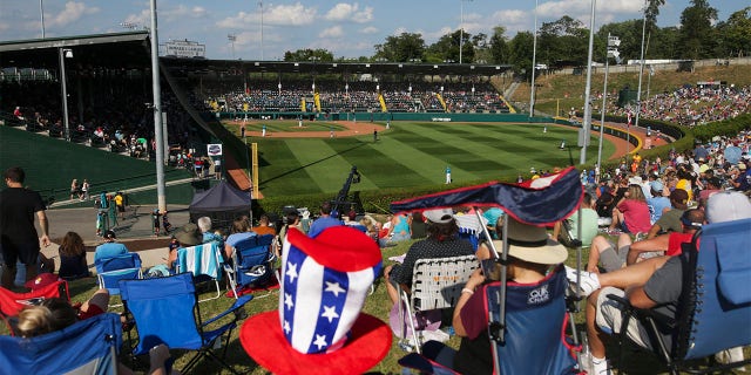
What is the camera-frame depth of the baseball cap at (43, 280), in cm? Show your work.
Edge pixels: (25, 287), (58, 275)
Real span parallel to the image plane ≈ 35.5 cm
Span in the image = √((58 - 25)² + (287 - 275)²) = 35 px
Focal length ≈ 540 px
Depth = focal length × real span / span in the image = 540 × 35.5 / 35 = 547.7 cm
